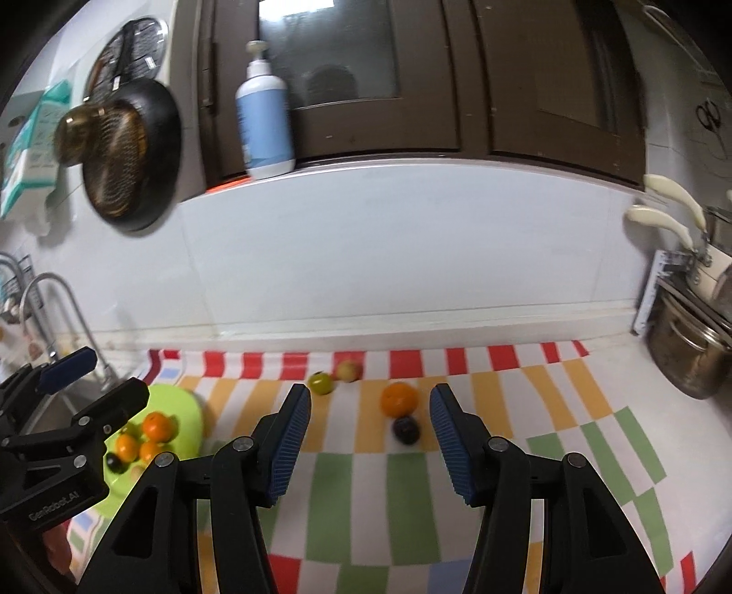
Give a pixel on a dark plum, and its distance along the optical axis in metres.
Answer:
(406,429), 0.255 metres

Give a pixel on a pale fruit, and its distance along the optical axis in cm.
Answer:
[348, 370], 34.3 cm

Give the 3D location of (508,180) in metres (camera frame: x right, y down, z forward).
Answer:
(0.160, -0.157, 0.274)

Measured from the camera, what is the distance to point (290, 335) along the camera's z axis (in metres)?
0.38

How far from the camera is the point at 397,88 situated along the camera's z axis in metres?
0.28

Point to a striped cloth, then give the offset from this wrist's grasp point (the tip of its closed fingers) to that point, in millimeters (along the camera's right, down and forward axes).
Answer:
(352, 485), offset (-17, 121, 98)

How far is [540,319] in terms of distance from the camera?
1.166 feet

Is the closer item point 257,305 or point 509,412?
point 509,412

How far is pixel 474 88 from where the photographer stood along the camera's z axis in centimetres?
26.8

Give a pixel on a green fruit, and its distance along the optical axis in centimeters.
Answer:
(321, 383), 32.6 centimeters

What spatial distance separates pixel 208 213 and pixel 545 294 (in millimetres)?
468

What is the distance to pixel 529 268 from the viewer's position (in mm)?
330

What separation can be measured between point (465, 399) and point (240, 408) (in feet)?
0.91

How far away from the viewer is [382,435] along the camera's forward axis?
27.6 centimetres

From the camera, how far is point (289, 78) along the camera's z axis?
27.3 cm

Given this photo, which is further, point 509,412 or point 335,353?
point 335,353

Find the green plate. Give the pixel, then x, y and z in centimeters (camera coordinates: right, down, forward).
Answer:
(185, 402), at (-24.0, 11.4, 29.7)

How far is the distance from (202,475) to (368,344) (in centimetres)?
31.4

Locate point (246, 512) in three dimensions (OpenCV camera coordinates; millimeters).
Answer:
(-29, 46, 49)

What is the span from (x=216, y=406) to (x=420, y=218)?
1.141ft

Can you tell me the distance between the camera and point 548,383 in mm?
305
